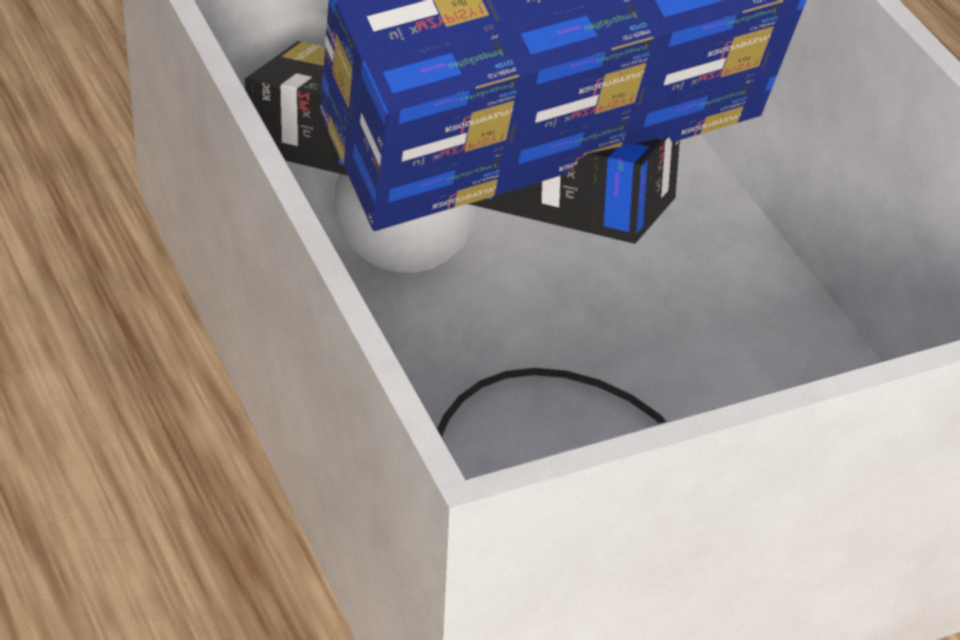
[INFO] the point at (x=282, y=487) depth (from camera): 94.6 cm.
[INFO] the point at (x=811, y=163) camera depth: 103.5 cm.
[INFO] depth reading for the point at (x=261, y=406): 94.6 cm.
